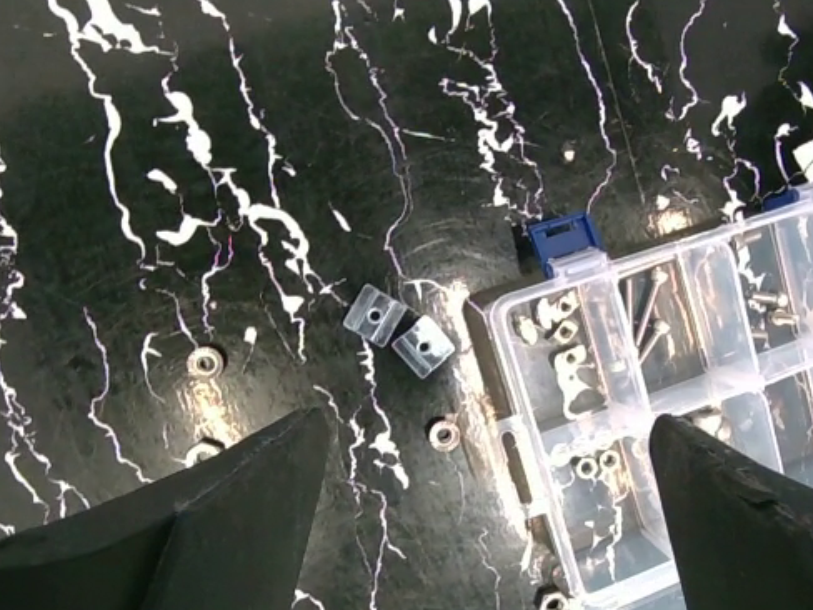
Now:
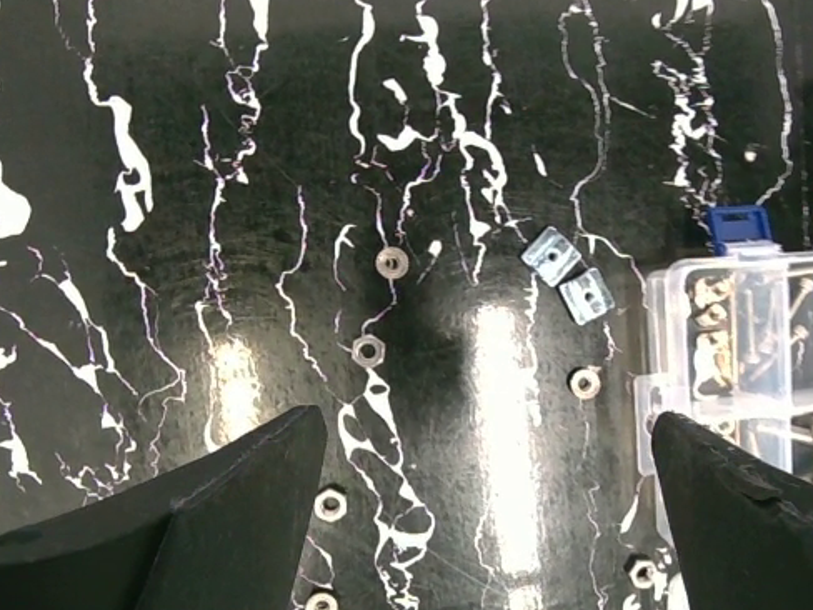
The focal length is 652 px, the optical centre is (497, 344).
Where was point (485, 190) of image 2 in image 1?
[289, 262]
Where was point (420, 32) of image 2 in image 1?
[174, 111]
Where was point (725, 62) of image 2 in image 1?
[518, 62]
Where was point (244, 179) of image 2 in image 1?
[20, 314]
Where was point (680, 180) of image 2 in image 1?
[499, 199]
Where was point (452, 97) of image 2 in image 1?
[227, 173]
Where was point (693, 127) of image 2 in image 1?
[500, 139]
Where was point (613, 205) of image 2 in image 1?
[432, 243]
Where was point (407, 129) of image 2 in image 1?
[186, 218]
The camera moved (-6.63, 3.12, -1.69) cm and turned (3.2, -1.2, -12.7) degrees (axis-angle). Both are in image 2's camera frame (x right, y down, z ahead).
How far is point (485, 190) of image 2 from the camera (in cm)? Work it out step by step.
In image 1: (289, 262)
Lens distortion: small
Without the rotation = (289, 262) rotated by (-3.2, 1.2, 12.7) degrees = (324, 257)
Shift in x = 324 - 485 = -161 px
Pixels from centre = 324 - 497 = -173 px
Depth = (focal length * move right - pixels from centre * move ahead) / shift = (652 * (-6.63) - (-173) * (-1.69)) / (-161) = (-4322.76 - 292.37) / (-161) = -4615.13 / (-161) = 28.7 cm
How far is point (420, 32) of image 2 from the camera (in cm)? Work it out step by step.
In image 1: (174, 111)
Lens distortion: small
Without the rotation = (174, 111) rotated by (-3.2, 1.2, 12.7) degrees = (250, 92)
Shift in x = 250 - 420 = -170 px
Pixels from centre = 250 - 497 = -247 px
Depth = (focal length * move right - pixels from centre * move ahead) / shift = (652 * (-6.63) - (-247) * (-1.69)) / (-170) = (-4322.76 - 417.43) / (-170) = -4740.19 / (-170) = 27.9 cm
